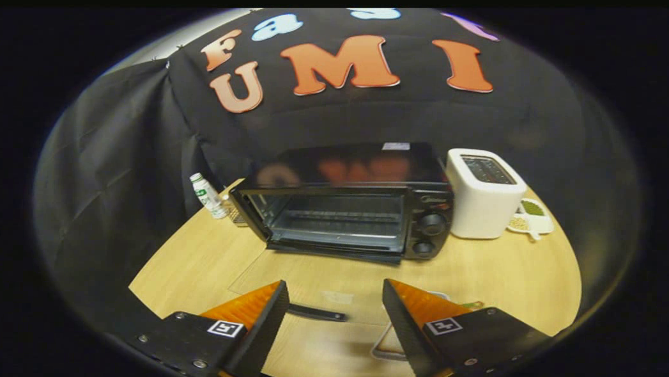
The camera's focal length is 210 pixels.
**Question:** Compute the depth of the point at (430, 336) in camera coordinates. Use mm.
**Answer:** 58 millimetres.

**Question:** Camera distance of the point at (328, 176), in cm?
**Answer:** 32.5 centimetres.

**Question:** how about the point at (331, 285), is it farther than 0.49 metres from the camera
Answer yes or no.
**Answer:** No.

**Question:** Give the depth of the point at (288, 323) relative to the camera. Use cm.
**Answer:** 28.0 centimetres.

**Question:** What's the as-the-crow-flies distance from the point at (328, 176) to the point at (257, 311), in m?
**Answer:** 0.257 metres.

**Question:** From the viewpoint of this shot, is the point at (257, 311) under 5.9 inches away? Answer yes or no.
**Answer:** Yes.

